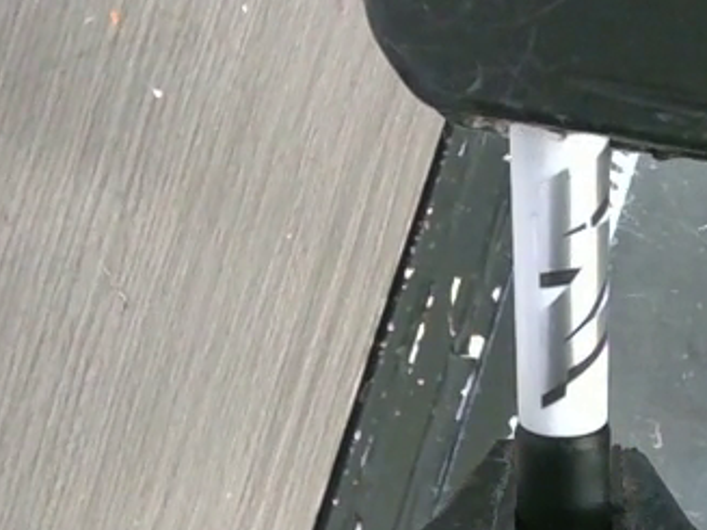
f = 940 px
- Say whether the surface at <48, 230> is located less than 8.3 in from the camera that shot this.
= no
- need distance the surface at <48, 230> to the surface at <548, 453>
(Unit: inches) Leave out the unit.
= 12.0
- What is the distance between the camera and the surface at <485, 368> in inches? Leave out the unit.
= 19.2
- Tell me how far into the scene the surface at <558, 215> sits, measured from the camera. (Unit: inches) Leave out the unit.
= 3.7
